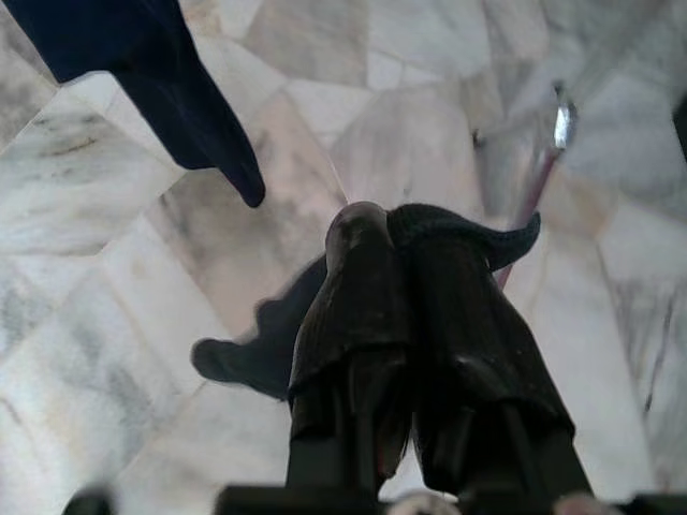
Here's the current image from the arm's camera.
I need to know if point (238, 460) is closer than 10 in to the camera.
no
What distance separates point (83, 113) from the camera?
Estimated at 34.0 in.
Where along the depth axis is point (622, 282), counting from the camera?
I'd estimate 29.7 in.
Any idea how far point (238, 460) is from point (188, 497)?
Straight line: 3.4 in.
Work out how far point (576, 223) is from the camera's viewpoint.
It's 31.1 in away.
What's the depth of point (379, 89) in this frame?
Its depth is about 34.4 in.
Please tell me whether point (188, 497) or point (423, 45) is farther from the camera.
I think point (423, 45).
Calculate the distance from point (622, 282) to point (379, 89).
Estimated: 22.6 in.
